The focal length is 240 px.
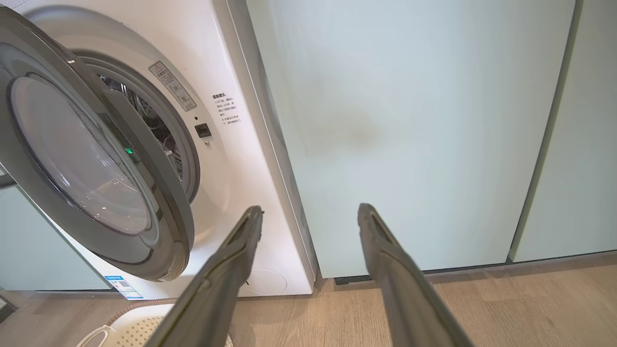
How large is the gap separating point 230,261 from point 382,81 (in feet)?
1.097

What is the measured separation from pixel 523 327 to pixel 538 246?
174 mm

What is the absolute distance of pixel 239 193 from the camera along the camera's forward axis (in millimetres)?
449

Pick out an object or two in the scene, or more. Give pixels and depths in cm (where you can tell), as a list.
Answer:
- steel drum (154, 125)
- warning sticker (171, 84): 36.6 cm
- blue label (120, 285): 67.9 cm
- washing machine door (87, 158): 47.1 cm

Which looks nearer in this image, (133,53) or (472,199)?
(133,53)

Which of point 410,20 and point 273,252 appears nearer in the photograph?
point 410,20

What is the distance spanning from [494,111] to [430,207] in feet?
0.635

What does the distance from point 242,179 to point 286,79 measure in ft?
0.636

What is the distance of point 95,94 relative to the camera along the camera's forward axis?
0.239 metres

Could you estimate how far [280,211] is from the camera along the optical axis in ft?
1.521

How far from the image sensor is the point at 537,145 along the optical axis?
1.226 feet

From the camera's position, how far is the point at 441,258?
51.6cm

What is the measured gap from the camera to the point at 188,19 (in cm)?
30.4

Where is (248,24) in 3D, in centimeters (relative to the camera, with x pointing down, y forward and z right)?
(-20.2, 31.3, -8.0)

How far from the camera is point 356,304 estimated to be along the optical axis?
0.588 meters

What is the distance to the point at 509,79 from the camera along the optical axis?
327mm

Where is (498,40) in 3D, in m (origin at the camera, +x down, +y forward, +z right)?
(-0.180, 0.303, 0.256)

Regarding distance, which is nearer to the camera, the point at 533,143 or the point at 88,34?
the point at 88,34
